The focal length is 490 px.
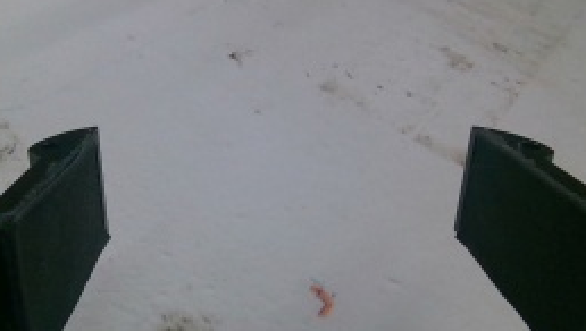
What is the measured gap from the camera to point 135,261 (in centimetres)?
16.5

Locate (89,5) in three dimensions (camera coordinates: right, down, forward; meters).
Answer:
(-0.118, -0.093, 0.273)

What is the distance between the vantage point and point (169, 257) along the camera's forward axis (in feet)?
0.551

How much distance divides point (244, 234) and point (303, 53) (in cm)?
12.0

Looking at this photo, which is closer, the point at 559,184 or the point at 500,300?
the point at 559,184

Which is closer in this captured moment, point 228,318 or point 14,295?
point 14,295

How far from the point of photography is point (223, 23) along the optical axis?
272 mm

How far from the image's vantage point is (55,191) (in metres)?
0.077

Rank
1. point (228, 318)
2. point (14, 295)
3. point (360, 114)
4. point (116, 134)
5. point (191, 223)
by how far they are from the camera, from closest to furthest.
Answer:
point (14, 295) < point (228, 318) < point (191, 223) < point (116, 134) < point (360, 114)

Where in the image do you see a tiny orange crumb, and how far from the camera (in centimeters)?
(321, 298), 16.5 centimeters

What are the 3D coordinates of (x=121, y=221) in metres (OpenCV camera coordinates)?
(-0.063, 0.020, 0.175)

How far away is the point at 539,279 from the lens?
0.087 meters

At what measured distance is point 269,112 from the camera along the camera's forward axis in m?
0.226

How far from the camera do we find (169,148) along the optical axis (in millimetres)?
203

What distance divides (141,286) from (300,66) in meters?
0.140

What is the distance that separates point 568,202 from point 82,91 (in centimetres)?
20.3

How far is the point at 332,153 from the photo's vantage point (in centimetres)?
21.2

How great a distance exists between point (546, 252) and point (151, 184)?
0.464 feet
